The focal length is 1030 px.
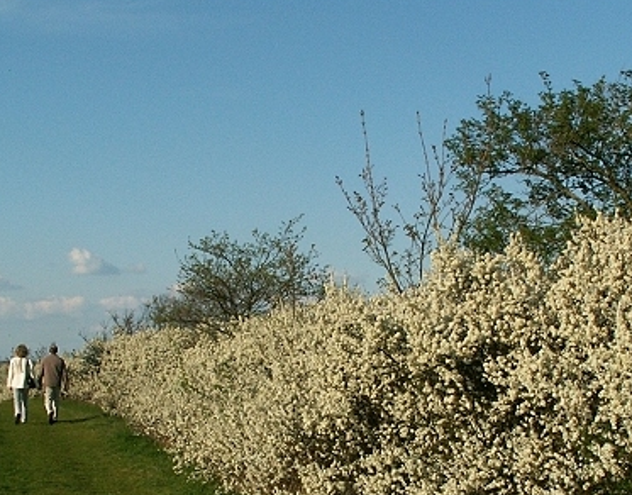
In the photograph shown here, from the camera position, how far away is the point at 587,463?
20.8ft

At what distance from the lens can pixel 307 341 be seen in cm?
1243

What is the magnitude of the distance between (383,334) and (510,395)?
209cm

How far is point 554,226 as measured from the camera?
2355 centimetres

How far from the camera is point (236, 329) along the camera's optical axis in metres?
20.6

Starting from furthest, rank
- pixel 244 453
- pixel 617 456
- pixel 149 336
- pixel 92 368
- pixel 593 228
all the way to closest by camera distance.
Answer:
pixel 92 368
pixel 149 336
pixel 244 453
pixel 593 228
pixel 617 456

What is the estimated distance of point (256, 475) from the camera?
11973 mm

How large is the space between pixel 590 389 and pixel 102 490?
37.0ft

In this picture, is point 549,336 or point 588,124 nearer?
point 549,336

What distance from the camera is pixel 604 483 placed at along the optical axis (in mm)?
6148

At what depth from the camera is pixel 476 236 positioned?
2429 cm

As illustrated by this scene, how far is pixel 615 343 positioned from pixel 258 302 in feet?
72.0

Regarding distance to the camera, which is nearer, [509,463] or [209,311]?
[509,463]

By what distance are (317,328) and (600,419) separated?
6063 mm

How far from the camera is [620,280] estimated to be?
7.34m

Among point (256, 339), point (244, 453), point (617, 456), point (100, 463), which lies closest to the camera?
point (617, 456)

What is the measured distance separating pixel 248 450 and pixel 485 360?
17.5 ft

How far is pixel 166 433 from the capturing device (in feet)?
67.5

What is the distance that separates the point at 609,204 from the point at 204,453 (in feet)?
44.3

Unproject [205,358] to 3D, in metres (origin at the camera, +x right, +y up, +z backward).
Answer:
(-2.04, -2.06, -19.06)

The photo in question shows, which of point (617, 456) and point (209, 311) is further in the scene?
point (209, 311)

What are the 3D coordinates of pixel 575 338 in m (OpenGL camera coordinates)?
(1.70, -0.59, -6.67)

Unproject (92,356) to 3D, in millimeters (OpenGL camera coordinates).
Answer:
(-8581, -4208, -39655)
